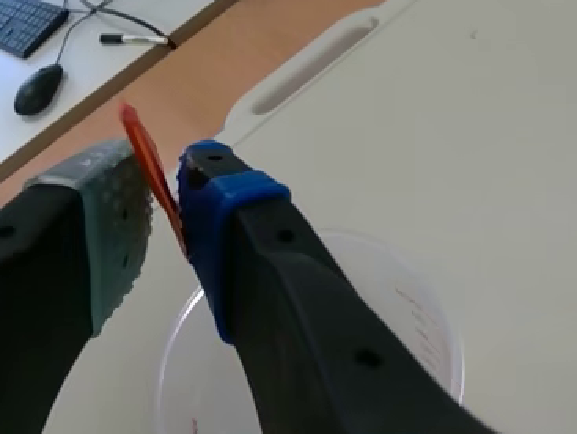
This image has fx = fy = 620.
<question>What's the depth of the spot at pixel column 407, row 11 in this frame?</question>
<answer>38.7 cm.</answer>
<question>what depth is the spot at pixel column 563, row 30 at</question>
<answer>33.9 cm.</answer>
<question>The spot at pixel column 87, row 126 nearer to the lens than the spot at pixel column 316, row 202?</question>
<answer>Nope.</answer>
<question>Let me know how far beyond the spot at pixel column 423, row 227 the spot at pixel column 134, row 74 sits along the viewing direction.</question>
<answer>55.7 cm.</answer>
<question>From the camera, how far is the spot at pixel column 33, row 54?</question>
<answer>96.4 cm.</answer>
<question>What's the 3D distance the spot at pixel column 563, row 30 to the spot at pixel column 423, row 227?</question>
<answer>14.1 cm.</answer>
